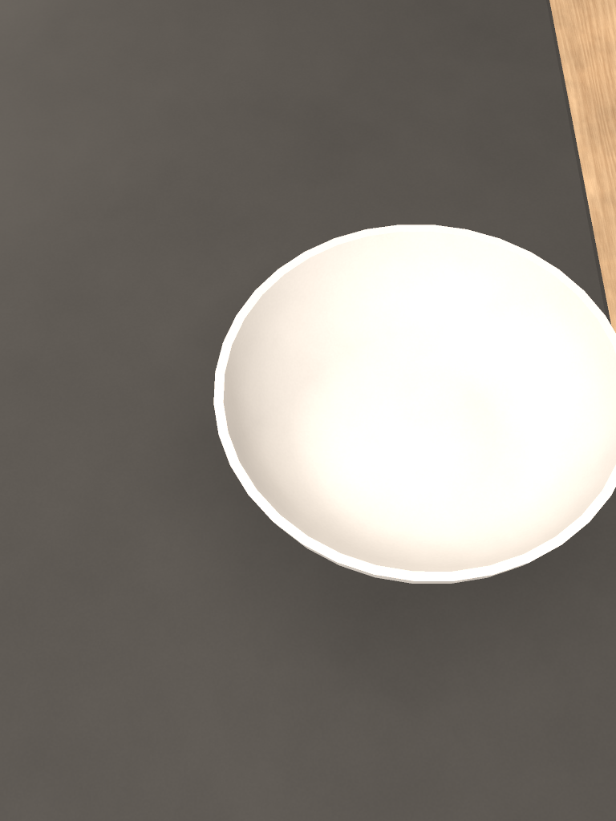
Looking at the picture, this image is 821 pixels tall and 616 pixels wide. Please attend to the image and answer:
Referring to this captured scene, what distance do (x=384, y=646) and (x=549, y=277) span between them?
0.13 m

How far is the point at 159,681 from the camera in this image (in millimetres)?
390

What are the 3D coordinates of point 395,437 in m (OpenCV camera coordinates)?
(0.029, 0.009, 0.429)

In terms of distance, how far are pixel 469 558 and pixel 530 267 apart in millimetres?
101

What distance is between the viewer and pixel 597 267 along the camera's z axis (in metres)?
0.47

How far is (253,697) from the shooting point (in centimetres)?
38.7

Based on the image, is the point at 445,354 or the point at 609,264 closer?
the point at 445,354

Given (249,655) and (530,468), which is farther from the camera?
(530,468)

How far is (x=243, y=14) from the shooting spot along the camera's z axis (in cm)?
53.9

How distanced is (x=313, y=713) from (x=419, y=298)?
14.6cm

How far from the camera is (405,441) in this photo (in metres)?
0.43

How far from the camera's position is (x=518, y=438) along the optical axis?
0.43 m

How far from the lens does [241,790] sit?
0.37m

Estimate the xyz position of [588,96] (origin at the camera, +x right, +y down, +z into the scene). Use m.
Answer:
(0.328, -0.368, 1.534)

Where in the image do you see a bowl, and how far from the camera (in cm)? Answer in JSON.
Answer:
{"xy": [421, 403], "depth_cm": 43.6}

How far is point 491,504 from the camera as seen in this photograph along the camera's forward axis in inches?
16.37

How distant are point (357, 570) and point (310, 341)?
0.10 meters

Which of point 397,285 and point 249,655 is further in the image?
point 397,285
